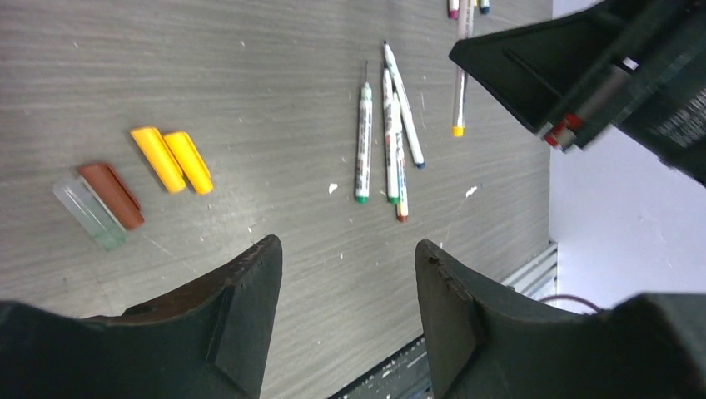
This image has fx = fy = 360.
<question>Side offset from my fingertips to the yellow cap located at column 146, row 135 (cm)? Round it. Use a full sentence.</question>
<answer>Measured left/right from the fingertips, the yellow cap located at column 146, row 135 sits 11 cm left.</answer>
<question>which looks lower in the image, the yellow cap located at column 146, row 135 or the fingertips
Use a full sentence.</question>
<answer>The fingertips are lower in the image.</answer>
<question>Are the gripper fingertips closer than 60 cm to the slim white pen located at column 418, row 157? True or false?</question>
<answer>true</answer>
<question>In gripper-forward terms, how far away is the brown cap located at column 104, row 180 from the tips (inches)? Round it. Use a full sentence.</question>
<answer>Moving straight along its axis, the tool tip reaches the level of the brown cap located at column 104, row 180 after 2 in.</answer>
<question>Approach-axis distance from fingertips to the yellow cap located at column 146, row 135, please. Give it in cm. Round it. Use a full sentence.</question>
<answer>Counting only the direction the gripper points, the yellow cap located at column 146, row 135 is ahead of the jaw tips by 8 cm.</answer>
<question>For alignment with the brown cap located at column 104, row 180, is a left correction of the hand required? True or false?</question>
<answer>true</answer>
